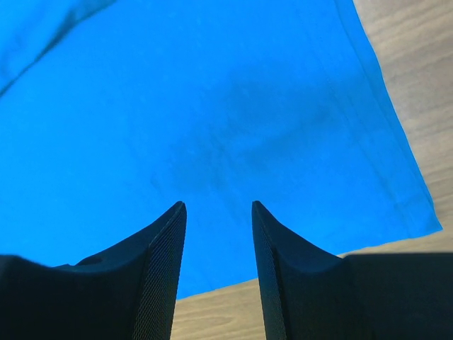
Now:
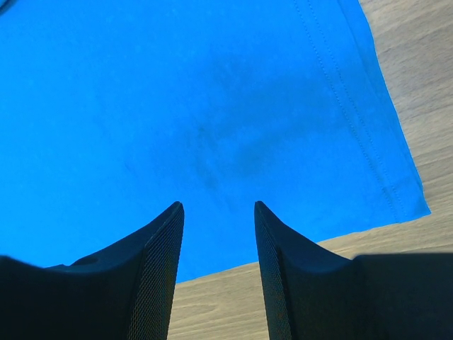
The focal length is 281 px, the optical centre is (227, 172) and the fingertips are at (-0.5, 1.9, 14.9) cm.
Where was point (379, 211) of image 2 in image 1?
[391, 226]
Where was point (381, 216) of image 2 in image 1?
[393, 231]
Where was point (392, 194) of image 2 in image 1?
[403, 209]
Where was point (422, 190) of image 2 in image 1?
[433, 206]
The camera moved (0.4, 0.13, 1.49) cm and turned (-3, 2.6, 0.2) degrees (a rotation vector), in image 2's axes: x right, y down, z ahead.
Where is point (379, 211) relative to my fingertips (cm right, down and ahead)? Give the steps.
Same point in image 1: (391, 226)
Lens distortion: small
Without the rotation = (391, 226) rotated by (3, -2.6, -0.2) degrees = (373, 209)
Shift in x = 373 - 379 = -6 px, too small to triangulate
Estimated depth ~ 20.5 cm
Right of the camera = (x - centre x) * depth / focal length = (379 - 227) * 20.5 / 281 = 11.1 cm
Down from the camera = (y - centre y) * depth / focal length = (211 - 172) * 20.5 / 281 = 2.8 cm
From the fingertips = (right, down, depth) - fingertips = (11.1, 2.8, 20.5) - (-0.5, 1.9, 14.9) = (11.6, 0.9, 5.6) cm
Would closing now pinch that exact spot? no
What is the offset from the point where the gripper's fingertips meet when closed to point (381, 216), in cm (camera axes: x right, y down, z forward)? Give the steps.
Same point in image 1: (393, 231)
Lens distortion: small
Without the rotation = (393, 231) rotated by (3, -2.6, -0.2) degrees = (375, 214)
Shift in x = 375 - 381 = -6 px, too small to triangulate
Estimated depth ~ 20.7 cm
Right of the camera = (x - centre x) * depth / focal length = (381 - 227) * 20.7 / 281 = 11.3 cm
Down from the camera = (y - centre y) * depth / focal length = (216 - 172) * 20.7 / 281 = 3.2 cm
From the fingertips = (right, down, depth) - fingertips = (11.3, 3.2, 20.7) - (-0.5, 1.9, 14.9) = (11.8, 1.3, 5.8) cm
Would closing now pinch that exact spot? no
